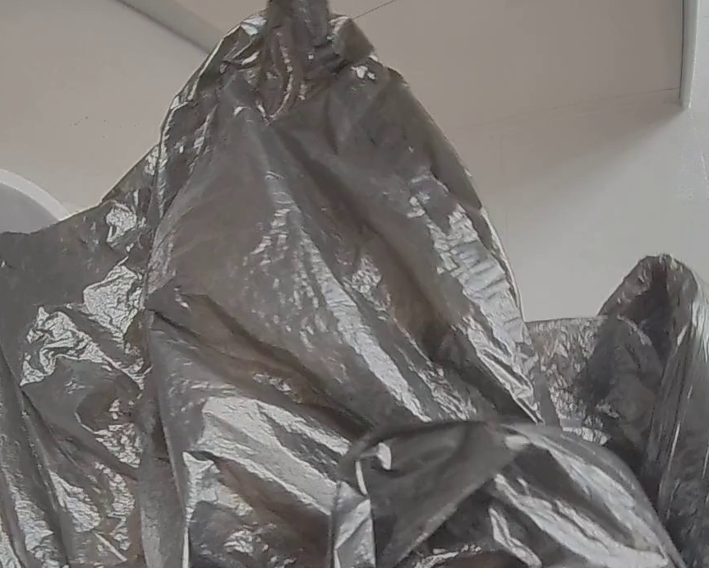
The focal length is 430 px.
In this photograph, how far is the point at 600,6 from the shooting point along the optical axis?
0.548 meters

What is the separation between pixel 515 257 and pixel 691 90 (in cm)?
47.5

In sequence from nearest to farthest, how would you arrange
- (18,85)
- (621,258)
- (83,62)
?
(18,85) → (83,62) → (621,258)

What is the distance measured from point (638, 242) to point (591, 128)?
257 mm

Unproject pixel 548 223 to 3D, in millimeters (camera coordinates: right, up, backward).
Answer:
(384, 128, -815)

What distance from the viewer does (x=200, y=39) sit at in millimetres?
729

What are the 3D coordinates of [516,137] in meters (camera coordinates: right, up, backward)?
(0.347, 0.324, -0.889)

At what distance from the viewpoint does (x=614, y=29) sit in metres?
0.584

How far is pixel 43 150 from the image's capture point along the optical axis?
0.498m

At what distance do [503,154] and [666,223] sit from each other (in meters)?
0.364

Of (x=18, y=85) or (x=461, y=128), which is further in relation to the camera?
(x=461, y=128)

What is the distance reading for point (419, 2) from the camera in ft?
1.951

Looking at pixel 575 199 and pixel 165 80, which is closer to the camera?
pixel 165 80

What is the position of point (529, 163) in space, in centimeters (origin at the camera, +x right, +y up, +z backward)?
(36.4, 25.9, -86.1)

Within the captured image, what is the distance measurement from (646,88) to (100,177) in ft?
3.122

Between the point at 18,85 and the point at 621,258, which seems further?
the point at 621,258

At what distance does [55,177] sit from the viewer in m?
0.510

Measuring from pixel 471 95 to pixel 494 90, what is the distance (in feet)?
0.150

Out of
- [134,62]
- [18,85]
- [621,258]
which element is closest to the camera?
[18,85]

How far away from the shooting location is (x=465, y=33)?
64.8 centimetres

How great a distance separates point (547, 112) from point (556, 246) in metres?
0.283

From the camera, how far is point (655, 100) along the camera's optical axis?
2.372ft

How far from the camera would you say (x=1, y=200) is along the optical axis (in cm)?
26.5
